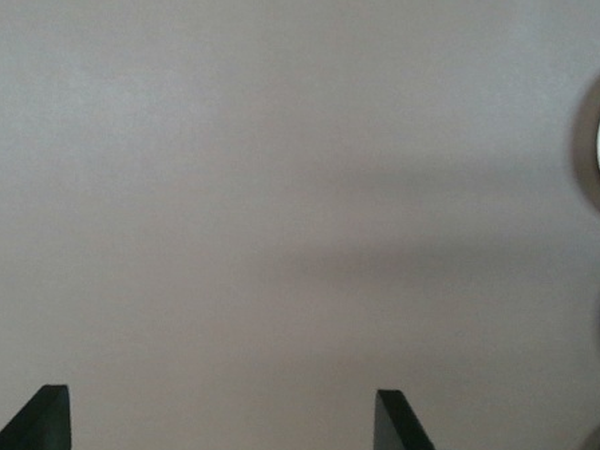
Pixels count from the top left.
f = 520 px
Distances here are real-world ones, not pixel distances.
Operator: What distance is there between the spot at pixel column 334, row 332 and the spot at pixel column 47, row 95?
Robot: 15.6 inches
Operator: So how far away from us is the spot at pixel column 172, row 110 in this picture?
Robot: Roughly 20.7 inches from the viewpoint.
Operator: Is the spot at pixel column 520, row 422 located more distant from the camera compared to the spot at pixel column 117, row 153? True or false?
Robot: true
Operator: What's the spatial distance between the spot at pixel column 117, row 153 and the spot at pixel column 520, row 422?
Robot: Best guess: 21.4 inches.
